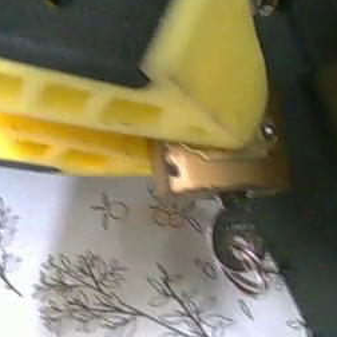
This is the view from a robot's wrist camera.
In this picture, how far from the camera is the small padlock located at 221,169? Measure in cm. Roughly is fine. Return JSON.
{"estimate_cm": 10}

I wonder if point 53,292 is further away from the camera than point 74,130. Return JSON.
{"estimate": true}

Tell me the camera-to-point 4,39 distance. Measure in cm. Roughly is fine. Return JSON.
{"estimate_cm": 7}

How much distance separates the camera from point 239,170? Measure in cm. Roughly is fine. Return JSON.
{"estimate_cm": 11}

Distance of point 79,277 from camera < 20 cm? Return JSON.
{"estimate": true}

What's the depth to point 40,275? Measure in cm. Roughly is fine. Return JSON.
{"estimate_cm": 13}

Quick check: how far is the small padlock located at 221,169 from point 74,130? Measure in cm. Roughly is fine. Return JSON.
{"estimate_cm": 3}

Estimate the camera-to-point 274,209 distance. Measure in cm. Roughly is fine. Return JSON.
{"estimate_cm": 14}

